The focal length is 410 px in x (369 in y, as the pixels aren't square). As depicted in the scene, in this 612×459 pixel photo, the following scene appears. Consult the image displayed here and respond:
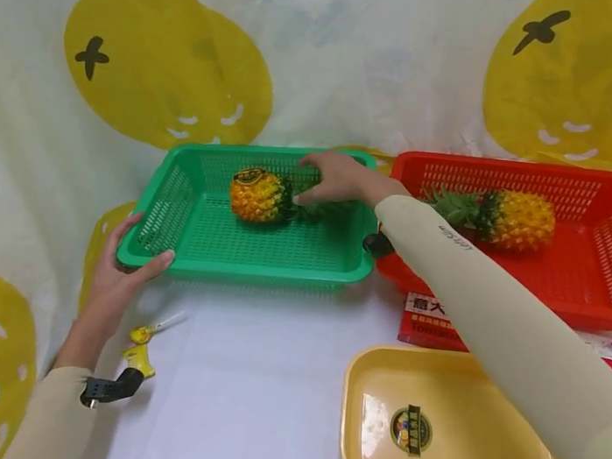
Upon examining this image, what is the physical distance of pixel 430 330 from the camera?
1.754ft

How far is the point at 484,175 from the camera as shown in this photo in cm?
62.3

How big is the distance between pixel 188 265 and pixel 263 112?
0.29 metres

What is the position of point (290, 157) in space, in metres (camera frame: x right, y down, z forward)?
(-0.025, -0.134, 0.679)

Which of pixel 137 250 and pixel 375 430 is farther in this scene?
pixel 137 250

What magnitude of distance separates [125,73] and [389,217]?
1.491 feet

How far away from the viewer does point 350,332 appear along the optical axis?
0.56 metres

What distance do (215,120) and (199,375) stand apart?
1.365 feet

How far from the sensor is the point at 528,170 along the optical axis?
0.62 m

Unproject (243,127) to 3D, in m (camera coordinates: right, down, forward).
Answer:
(-0.102, -0.182, 0.651)

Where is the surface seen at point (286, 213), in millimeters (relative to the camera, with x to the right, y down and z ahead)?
(-31, -28, 649)

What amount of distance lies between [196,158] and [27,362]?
0.40 meters

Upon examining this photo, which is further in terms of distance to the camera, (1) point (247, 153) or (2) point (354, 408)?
(1) point (247, 153)

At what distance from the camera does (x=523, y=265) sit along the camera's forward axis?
63.8 centimetres

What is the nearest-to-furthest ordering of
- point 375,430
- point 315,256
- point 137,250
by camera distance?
1. point 375,430
2. point 137,250
3. point 315,256

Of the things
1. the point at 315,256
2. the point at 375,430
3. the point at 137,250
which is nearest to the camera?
the point at 375,430

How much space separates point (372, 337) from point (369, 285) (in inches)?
3.46

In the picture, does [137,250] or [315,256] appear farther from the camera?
[315,256]

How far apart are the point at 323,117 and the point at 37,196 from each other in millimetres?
403

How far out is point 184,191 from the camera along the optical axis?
691mm

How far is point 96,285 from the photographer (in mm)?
509

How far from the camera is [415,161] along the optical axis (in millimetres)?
650

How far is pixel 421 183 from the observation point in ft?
2.23
